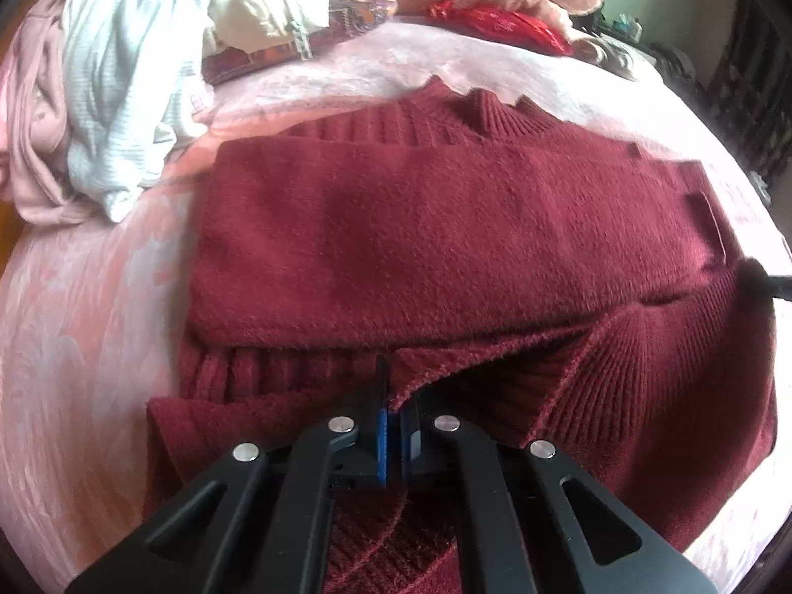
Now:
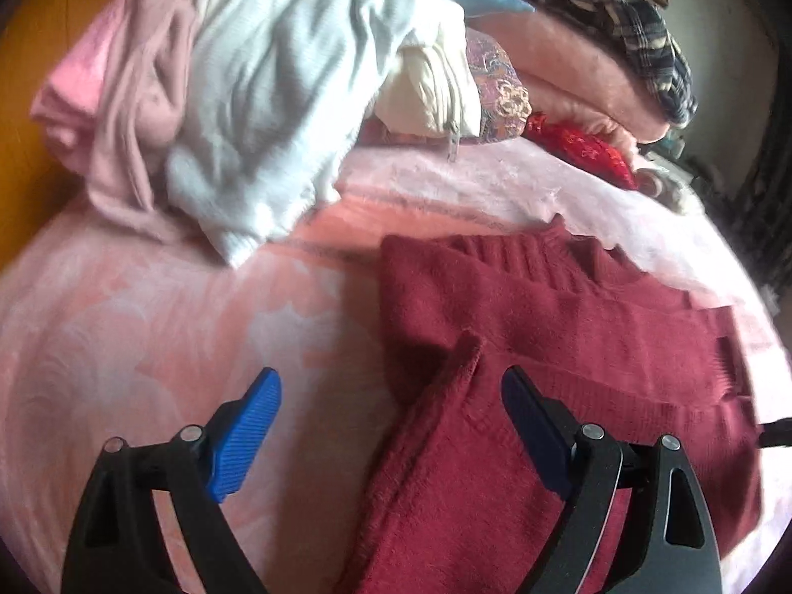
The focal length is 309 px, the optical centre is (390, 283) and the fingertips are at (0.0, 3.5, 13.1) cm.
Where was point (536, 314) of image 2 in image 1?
[366, 173]
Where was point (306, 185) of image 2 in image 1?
[162, 130]
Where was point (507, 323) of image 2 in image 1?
[327, 190]
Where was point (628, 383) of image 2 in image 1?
[520, 241]
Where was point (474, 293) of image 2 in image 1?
[293, 170]
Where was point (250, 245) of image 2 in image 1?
[124, 198]
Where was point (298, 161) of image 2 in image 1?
[134, 113]
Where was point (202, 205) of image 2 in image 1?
[85, 181]
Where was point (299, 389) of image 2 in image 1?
[149, 306]
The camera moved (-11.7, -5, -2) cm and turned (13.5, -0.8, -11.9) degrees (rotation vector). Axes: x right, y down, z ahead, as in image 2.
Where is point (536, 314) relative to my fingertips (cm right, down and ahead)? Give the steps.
Match in image 1: (366, 173)
Lens distortion: too large to triangulate
Depth by eye ≈ 22.5 cm
Right of the camera ≈ 11.6 cm
Down from the camera ≈ 2.5 cm
From the fingertips = (right, down, depth) - fingertips = (11.6, 2.5, 22.5) - (0.0, 3.5, 13.1) = (11.6, -1.0, 9.4) cm
Between the fingers? no
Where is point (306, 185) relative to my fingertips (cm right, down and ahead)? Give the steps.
Match in image 1: (162, 130)
Lens distortion: too large to triangulate
Depth by eye ≈ 25.5 cm
Right of the camera ≈ -7.3 cm
Down from the camera ≈ -8.6 cm
From the fingertips = (right, down, depth) - fingertips = (-7.3, -8.6, 25.5) - (0.0, 3.5, 13.1) = (-7.3, -12.1, 12.4) cm
Between the fingers? no
